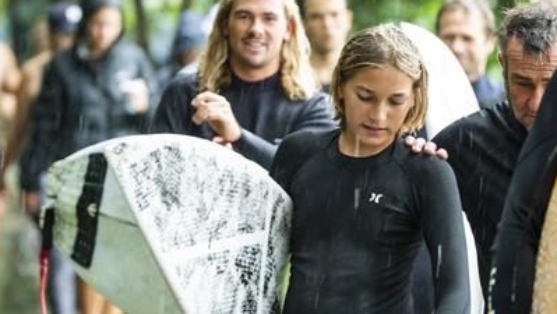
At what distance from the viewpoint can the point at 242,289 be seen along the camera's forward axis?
7.64 metres

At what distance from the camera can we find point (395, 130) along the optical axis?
769 centimetres

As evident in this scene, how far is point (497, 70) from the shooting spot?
1772 centimetres

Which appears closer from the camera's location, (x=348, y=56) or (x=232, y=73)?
(x=348, y=56)

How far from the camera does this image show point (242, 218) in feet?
25.2

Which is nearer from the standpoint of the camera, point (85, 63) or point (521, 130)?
point (521, 130)

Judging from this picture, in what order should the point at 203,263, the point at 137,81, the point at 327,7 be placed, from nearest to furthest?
the point at 203,263 → the point at 327,7 → the point at 137,81

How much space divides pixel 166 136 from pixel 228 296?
1.67 feet

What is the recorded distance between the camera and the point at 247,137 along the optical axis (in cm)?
902

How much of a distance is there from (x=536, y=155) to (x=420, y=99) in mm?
1477

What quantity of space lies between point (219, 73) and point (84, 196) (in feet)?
6.72

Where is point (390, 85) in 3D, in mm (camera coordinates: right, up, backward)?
(307, 196, -7658)

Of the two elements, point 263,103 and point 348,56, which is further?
point 263,103

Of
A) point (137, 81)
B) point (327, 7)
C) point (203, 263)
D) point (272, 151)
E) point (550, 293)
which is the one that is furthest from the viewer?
point (137, 81)

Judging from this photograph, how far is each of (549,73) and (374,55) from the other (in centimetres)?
63

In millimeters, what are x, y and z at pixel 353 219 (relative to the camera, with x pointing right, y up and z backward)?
(204, -170, -7553)

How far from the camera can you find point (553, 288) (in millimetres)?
6059

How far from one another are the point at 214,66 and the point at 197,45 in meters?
7.72

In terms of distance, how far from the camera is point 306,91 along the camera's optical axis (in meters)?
9.66

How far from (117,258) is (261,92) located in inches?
84.6

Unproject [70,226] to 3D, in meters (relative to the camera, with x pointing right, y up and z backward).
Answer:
(-0.58, -0.20, -7.84)

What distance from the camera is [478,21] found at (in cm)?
1280

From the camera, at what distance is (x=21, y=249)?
31.2m
